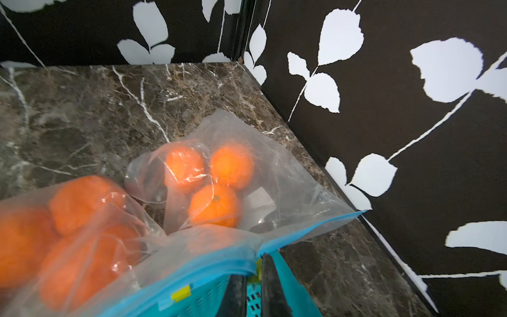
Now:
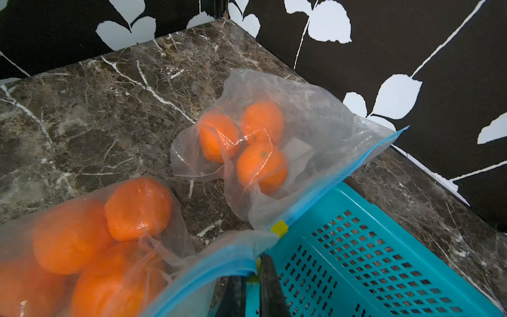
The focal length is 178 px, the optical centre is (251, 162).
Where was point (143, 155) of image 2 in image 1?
[108, 165]
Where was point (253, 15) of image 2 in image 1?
[262, 66]
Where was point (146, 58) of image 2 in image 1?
[152, 78]
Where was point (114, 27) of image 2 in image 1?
[135, 46]
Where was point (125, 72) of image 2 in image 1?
[128, 85]
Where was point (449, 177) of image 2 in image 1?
[418, 272]
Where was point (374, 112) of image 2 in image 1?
[352, 182]
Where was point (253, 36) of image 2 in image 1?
[260, 83]
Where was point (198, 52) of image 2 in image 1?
[202, 84]
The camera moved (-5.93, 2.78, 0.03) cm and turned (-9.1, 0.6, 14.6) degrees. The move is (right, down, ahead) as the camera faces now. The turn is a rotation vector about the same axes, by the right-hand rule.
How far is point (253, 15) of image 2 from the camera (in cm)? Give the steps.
Same point in image 1: (262, 66)
Lens distortion: small, but non-square pixels can throw off triangulation
Depth by eye ≈ 50.4 cm
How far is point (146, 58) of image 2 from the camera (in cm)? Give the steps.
Same point in image 1: (152, 78)
Lens distortion: small, but non-square pixels can throw off triangulation
Depth by eye ≈ 39.9 cm
